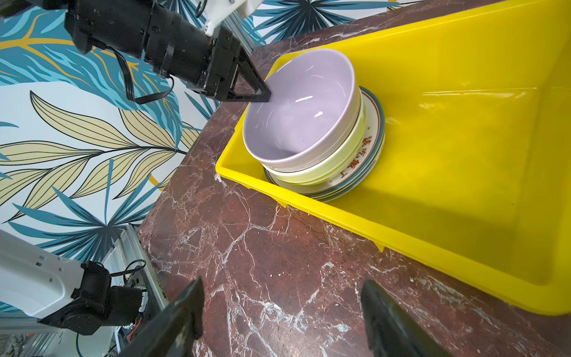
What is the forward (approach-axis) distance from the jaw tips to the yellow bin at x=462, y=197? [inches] 4.7 inches.
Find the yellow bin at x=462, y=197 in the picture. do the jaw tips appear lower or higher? Lower.
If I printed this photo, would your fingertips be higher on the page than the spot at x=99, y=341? Yes.
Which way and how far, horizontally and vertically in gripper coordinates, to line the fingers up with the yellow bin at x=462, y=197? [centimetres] 20.0 centimetres to the right / 3.1 centimetres down.
